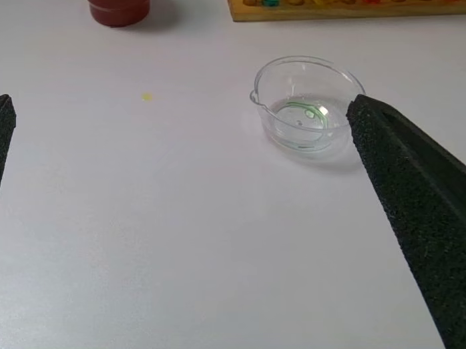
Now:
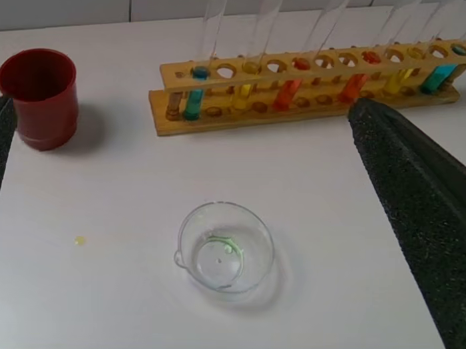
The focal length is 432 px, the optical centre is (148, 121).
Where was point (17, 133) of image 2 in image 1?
[90, 10]
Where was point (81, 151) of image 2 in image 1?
[153, 30]
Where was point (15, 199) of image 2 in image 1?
[82, 61]
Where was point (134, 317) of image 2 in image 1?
[200, 163]
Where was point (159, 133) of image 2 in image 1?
[235, 18]
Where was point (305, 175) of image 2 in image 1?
[400, 60]
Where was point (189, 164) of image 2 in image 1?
[267, 44]
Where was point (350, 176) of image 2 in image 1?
[455, 64]
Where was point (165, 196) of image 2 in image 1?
[240, 67]
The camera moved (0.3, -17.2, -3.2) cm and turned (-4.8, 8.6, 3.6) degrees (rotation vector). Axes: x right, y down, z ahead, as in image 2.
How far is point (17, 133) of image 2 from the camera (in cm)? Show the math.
Same point in image 1: (90, 10)
Lens distortion: small
Corrected for the turn = (90, 10) rotated by (4.8, -8.6, -3.6) degrees = (11, -28)
Disparity in y = -28 - 133 = -161 px
Pixels from centre = -28 - 121 = -149 px
Depth = (focal length · move down - pixels from centre · move ahead) / disparity = (432 · (-17.2) - (-149) · (-3.2)) / (-161) = (-7430.4 - 476.8) / (-161) = -7907.2 / (-161) = 49.1 cm
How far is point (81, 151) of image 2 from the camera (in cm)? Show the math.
Same point in image 1: (153, 30)
Lens distortion: small
Corrected for the turn = (153, 30) rotated by (4.8, -8.6, -3.6) degrees = (80, -8)
Disparity in y = -8 - 151 = -159 px
Pixels from centre = -8 - 121 = -129 px
Depth = (focal length · move down - pixels from centre · move ahead) / disparity = (432 · (-17.2) - (-129) · (-3.2)) / (-159) = (-7430.4 - 412.8) / (-159) = -7843.2 / (-159) = 49.3 cm
